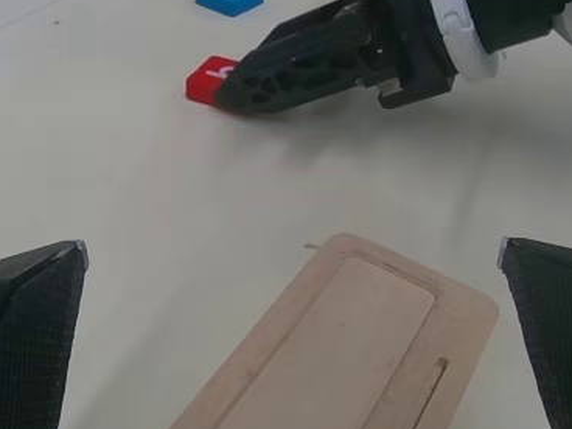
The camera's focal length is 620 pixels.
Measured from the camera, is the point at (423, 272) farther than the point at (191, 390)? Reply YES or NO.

YES

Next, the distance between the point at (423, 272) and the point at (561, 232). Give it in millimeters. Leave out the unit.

62

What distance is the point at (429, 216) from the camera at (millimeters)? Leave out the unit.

239

